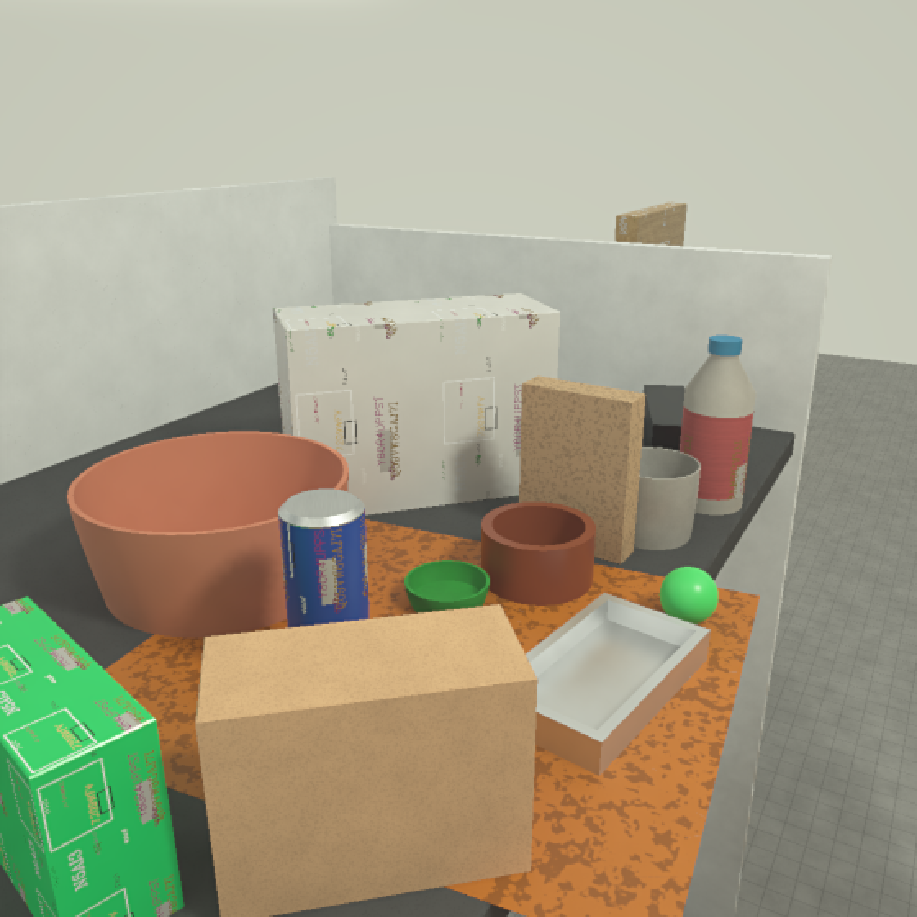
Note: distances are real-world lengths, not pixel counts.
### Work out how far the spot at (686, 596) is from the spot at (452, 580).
18.8 centimeters

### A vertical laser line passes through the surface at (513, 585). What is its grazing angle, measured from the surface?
0°

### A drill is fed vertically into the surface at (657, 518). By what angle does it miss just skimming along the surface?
2°

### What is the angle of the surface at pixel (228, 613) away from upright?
11°

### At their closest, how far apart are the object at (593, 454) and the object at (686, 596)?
7.5 centimeters

